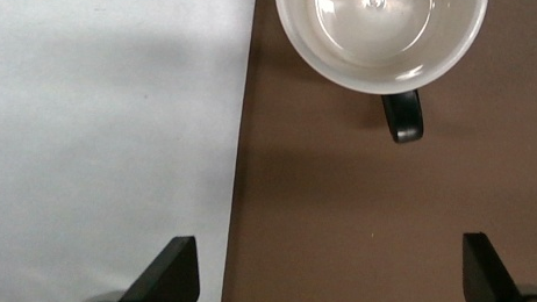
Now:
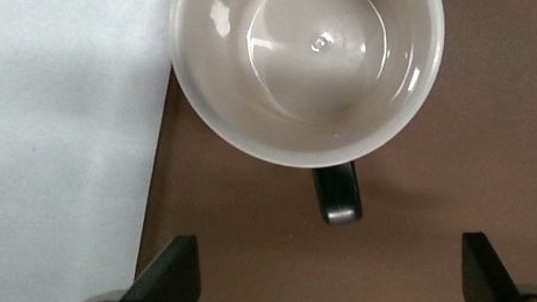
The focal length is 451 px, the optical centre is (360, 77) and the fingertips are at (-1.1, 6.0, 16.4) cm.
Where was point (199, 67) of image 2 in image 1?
[297, 20]
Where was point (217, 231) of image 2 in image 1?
[292, 168]
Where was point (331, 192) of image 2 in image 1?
[401, 113]
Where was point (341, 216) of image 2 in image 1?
[407, 135]
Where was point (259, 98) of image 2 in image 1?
[327, 47]
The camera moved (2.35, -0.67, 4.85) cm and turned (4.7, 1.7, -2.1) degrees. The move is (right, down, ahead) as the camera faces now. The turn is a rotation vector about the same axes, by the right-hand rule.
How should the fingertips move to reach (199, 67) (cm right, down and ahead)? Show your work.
Match in image 1: (297, 20)
Lens distortion: small
Corrected for the turn = (297, 20) rotated by (-4.7, -1.7, 2.1) degrees = (285, 55)
Disparity in x = 285 - 199 = 86 px
Pixels from centre = 285 - 360 = -75 px
Depth = (focal length * move right - pixels from centre * move ahead) / disparity = (451 * 2.35 - (-75) * 4.85) / 86 = (1059.85 - (-363.75)) / 86 = 1423.6 / 86 = 16.6 cm
Right of the camera = (x - centre x) * depth / focal length = (199 - 360) * 16.6 / 451 = -5.9 cm
Down from the camera = (y - centre y) * depth / focal length = (67 - 77) * 16.6 / 451 = -0.4 cm
From the fingertips = (right, down, depth) - fingertips = (-5.9, -0.4, 16.6) - (-1.1, 6.0, 16.4) = (-4.8, -6.4, 0.2) cm
If I closed now, would that point be between the fingertips? no
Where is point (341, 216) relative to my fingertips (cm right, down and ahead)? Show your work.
Match in image 1: (407, 135)
Lens distortion: small
Corrected for the turn = (407, 135) rotated by (-4.7, -1.7, 2.1) degrees = (391, 174)
Disparity in x = 391 - 341 = 50 px
Pixels from centre = 391 - 360 = 31 px
Depth = (focal length * move right - pixels from centre * move ahead) / disparity = (451 * 2.35 - 31 * 4.85) / 50 = (1059.85 - 150.35) / 50 = 909.5 / 50 = 18.2 cm
Right of the camera = (x - centre x) * depth / focal length = (341 - 360) * 18.2 / 451 = -0.8 cm
Down from the camera = (y - centre y) * depth / focal length = (216 - 77) * 18.2 / 451 = 5.6 cm
From the fingertips = (right, down, depth) - fingertips = (-0.8, 5.6, 18.2) - (-1.1, 6.0, 16.4) = (0.3, -0.4, 1.8) cm
If I closed now, would that point be between the fingertips? no
